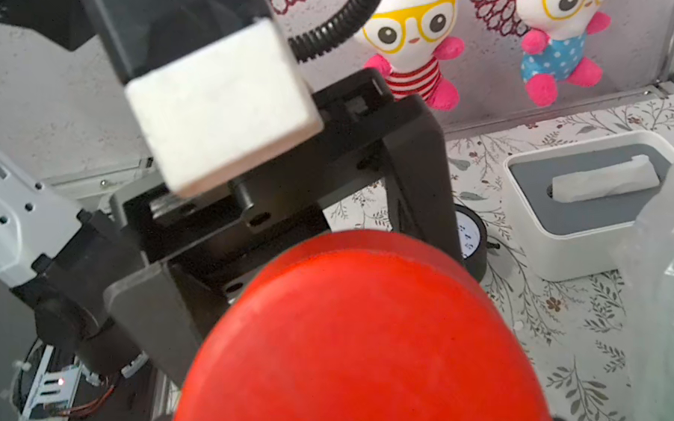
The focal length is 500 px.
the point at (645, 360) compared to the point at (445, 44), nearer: the point at (645, 360)
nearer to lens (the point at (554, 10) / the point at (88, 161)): the point at (554, 10)
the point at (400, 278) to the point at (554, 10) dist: 24.1 in
